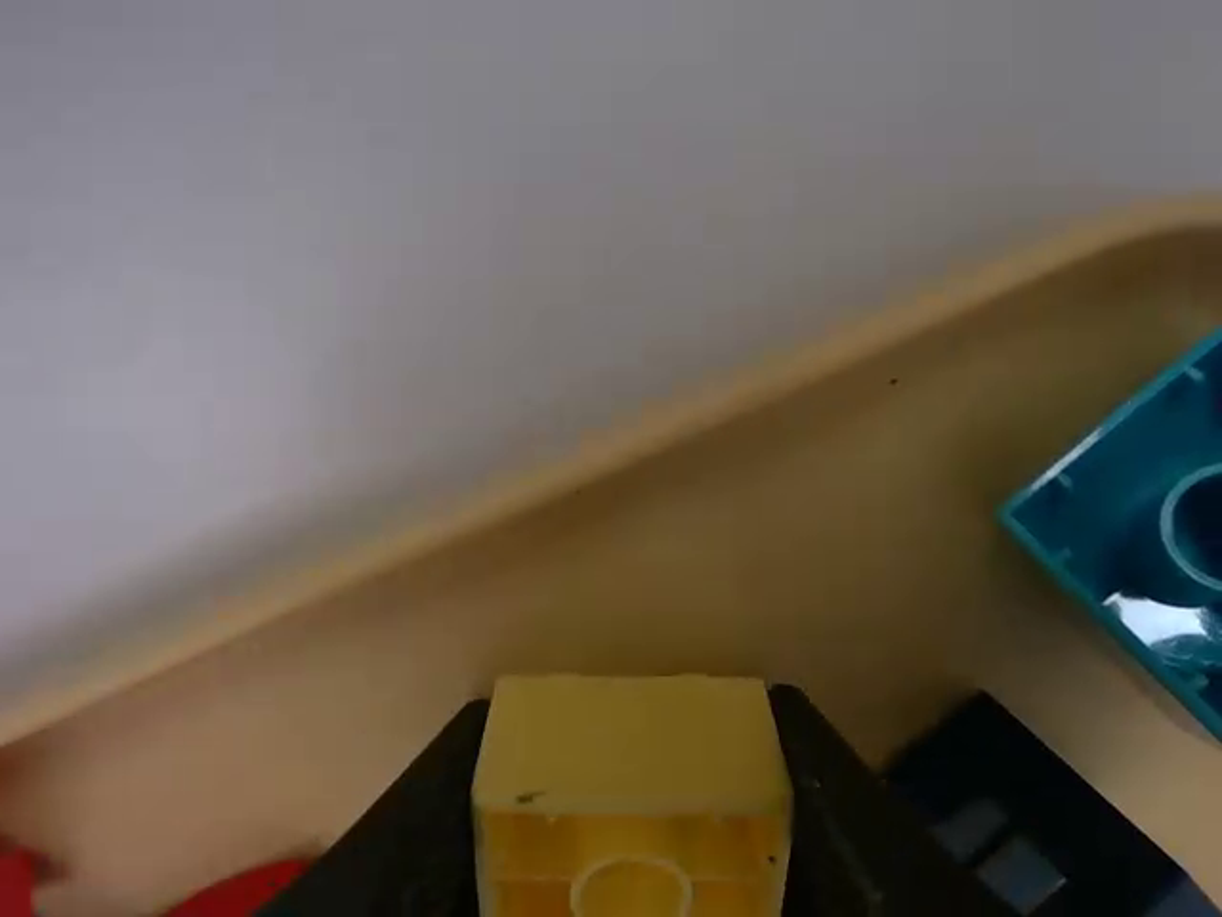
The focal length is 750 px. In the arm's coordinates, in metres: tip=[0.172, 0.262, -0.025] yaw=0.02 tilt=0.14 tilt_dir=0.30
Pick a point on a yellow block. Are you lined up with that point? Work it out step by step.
Yellow block: at (631, 767)
Going straight down, the gripper lands at: (631, 736)
Error right in the picture ≈ -0.002 m
Error up in the picture ≈ 0.011 m, after correcting for the viewing angle (in raw pixels, the point is below the landing spot)
Picture right, in the arm's axes = (cos(yaw), sin(yaw)) = (cos(0.02), sin(0.02)) = (1.000, 0.020)
Picture up, in the arm's axes = (-sin(yaw), cos(yaw)) = (-0.020, 1.000)
Move = error right × picture right + error up × picture up = -0.002 × (1.000, 0.020) + 0.011 × (-0.020, 1.000) = (-0.002, 0.011) m
New position = tip + move = (0.172, 0.262) + (-0.002, 0.011) = (0.170, 0.273) m
Distance to move = √((-0.002)² + 0.011²) = 0.011 m
Lined up (within 0.02 m)? 0.011 < 0.02, so yes
